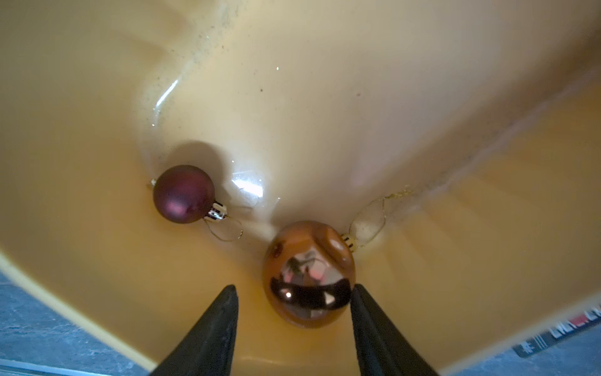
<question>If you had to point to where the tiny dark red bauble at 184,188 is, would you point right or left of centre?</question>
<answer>Left.</answer>
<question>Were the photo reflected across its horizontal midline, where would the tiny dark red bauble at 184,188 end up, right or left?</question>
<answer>Left.</answer>
